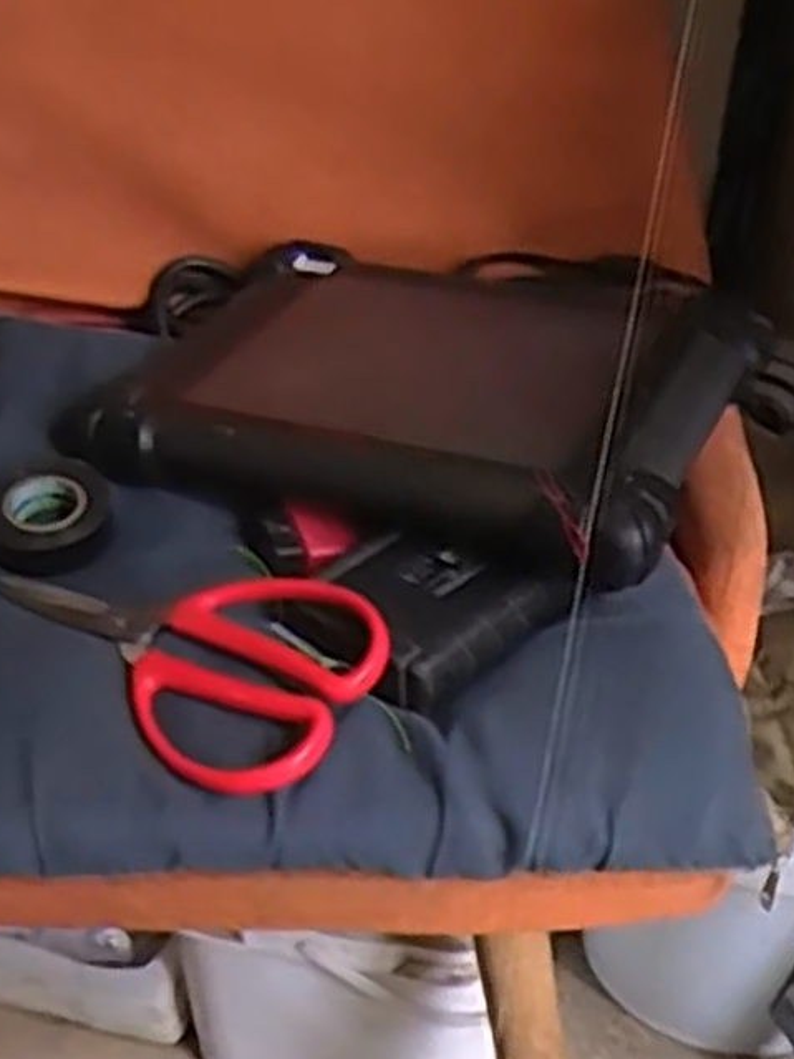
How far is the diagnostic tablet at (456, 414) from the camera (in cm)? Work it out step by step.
Edge pixels: (72, 410), (663, 543)
True span ≈ 30.5 cm
Apparent span = √((663 - 72)² + (543 - 410)²) = 606 px
Focal length ≈ 1320 px
Depth = focal length · true span / apparent span = 1320 · 30.5 / 606 = 66.4 cm
